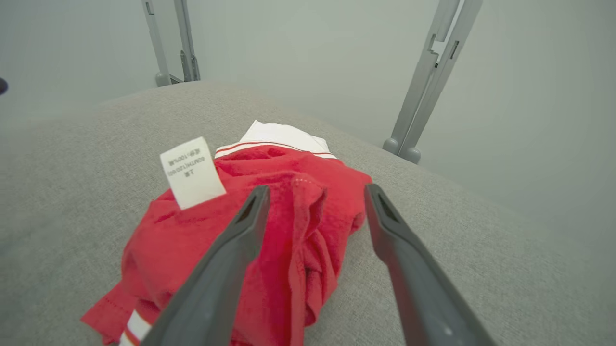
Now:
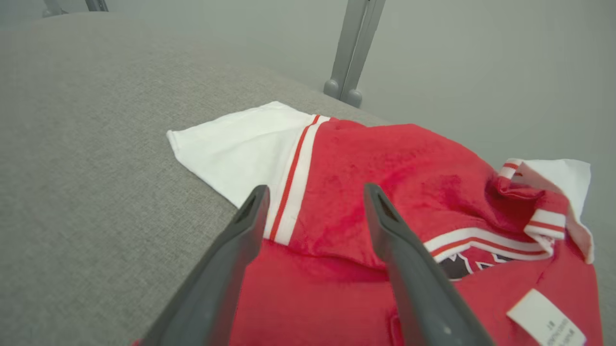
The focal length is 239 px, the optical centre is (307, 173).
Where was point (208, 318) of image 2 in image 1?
on the gripper
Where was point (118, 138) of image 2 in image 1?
hidden
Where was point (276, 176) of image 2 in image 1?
hidden
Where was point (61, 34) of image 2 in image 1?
[196, 101]
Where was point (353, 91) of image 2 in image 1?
[412, 149]
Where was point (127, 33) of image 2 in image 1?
[243, 102]
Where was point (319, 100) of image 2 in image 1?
[400, 163]
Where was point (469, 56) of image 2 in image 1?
[530, 124]
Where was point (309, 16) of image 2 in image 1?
[375, 85]
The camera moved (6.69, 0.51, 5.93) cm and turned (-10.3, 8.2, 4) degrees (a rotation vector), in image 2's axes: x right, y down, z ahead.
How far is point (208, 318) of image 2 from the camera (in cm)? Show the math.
In image 1: it moves with the camera, so can't triangulate
Depth ≈ 5.7 cm
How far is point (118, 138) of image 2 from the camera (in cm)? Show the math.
In image 1: hidden, so can't triangulate
Depth ≈ 19.3 cm
